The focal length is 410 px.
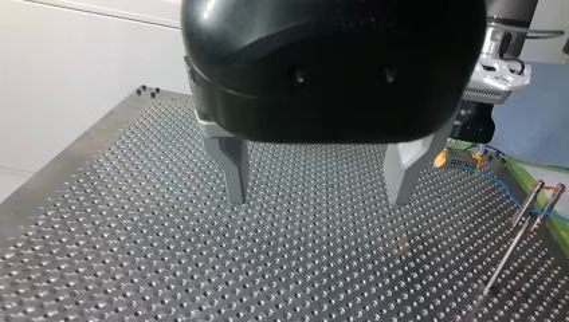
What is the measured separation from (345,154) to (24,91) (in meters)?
1.29

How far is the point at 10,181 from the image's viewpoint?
1.63 meters

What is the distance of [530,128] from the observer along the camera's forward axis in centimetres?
103.6

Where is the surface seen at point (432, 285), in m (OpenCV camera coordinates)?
(0.183, 0.142, 0.522)

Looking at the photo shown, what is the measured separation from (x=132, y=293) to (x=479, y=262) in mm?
458

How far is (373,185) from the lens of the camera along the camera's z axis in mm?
710

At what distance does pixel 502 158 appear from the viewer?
89.9 centimetres

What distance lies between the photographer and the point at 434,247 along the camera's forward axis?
58.8cm

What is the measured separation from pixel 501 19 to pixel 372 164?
0.33m

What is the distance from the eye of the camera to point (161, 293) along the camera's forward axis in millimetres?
439

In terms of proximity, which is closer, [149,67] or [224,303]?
[224,303]

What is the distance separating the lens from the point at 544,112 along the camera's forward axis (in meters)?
1.08

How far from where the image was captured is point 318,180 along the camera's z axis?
2.272 ft

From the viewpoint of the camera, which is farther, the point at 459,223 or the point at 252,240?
the point at 459,223

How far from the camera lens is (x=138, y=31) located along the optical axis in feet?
4.31

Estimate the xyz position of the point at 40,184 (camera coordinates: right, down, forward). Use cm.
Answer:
(-33.7, 1.5, 55.7)

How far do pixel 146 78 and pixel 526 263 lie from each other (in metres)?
1.24

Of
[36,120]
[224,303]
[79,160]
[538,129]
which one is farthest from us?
[36,120]

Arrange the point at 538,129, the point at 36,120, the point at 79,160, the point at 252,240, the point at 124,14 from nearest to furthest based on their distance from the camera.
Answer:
the point at 252,240 → the point at 79,160 → the point at 538,129 → the point at 124,14 → the point at 36,120

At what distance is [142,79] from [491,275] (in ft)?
4.07

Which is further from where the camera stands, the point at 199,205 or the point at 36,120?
the point at 36,120

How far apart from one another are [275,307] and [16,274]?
0.28 m

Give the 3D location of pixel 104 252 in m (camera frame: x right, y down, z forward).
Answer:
(-0.214, 0.092, 0.474)
